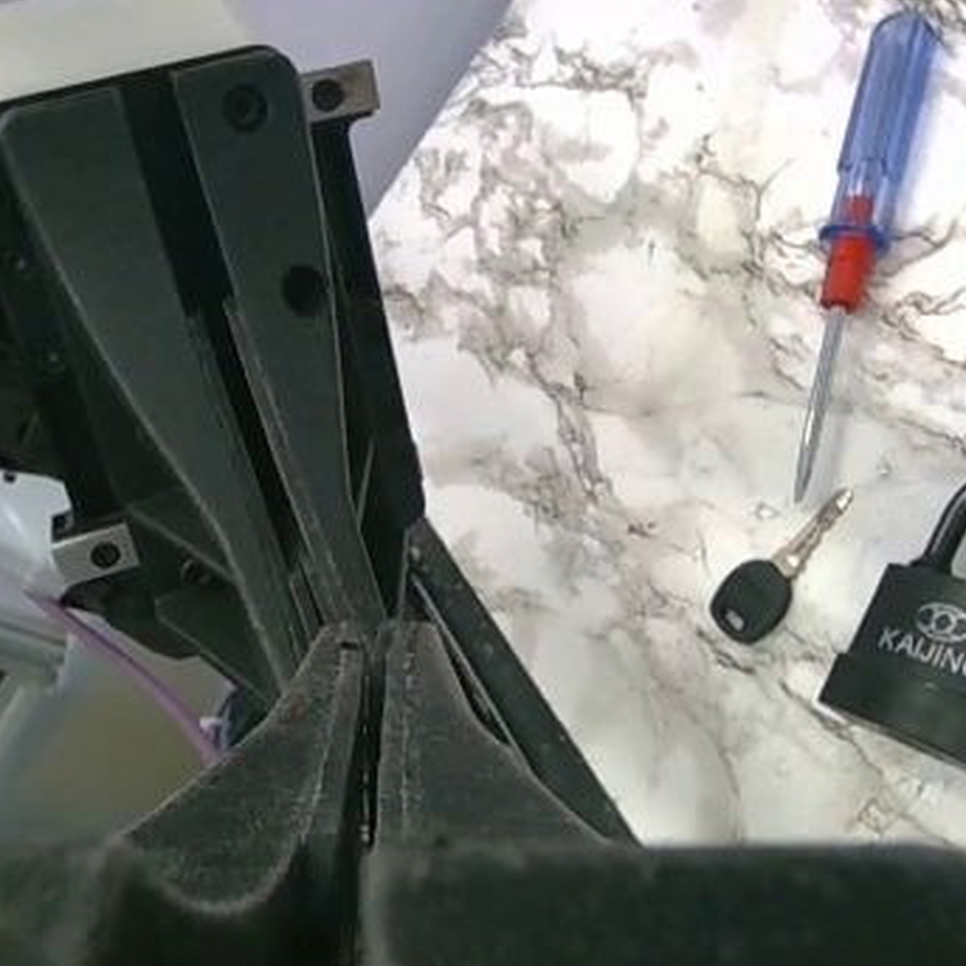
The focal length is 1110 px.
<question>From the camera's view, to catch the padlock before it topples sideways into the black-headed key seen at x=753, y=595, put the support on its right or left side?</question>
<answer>left</answer>
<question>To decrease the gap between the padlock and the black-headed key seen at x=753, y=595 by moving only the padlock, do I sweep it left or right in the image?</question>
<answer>left</answer>
